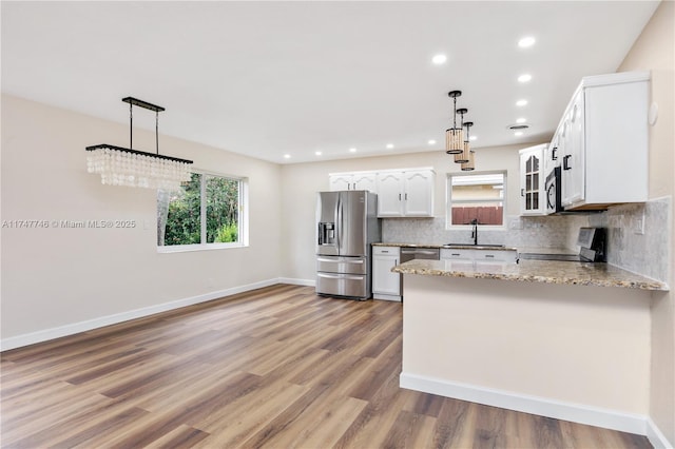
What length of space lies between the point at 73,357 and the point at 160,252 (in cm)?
185

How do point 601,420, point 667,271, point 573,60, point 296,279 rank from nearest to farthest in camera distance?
point 667,271 → point 601,420 → point 573,60 → point 296,279

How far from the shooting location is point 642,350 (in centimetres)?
210

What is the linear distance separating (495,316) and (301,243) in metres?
5.02

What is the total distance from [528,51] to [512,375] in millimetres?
2286

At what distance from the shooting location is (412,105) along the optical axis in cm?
374

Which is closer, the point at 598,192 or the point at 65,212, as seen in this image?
the point at 598,192

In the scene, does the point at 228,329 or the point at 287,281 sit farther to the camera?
the point at 287,281

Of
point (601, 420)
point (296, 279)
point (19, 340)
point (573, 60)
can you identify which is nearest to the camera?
point (601, 420)

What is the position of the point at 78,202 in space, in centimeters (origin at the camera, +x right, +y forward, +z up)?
(-289, 400, 24)

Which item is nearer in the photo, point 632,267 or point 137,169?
point 632,267

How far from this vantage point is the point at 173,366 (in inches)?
121

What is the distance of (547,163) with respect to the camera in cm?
413

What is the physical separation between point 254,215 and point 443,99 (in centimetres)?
417

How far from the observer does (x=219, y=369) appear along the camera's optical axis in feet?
9.89

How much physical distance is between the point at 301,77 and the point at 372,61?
0.65m

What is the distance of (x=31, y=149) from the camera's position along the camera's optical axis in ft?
11.9

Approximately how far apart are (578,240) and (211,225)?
16.7 feet

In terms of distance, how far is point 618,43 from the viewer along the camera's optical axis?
8.14 ft

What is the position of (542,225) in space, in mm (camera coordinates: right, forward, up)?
(3047, 5309, -8)

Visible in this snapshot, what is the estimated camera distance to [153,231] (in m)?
4.80

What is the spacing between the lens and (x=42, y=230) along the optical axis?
146 inches

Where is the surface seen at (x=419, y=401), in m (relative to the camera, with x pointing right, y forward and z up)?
(0.57, 2.49, -1.23)
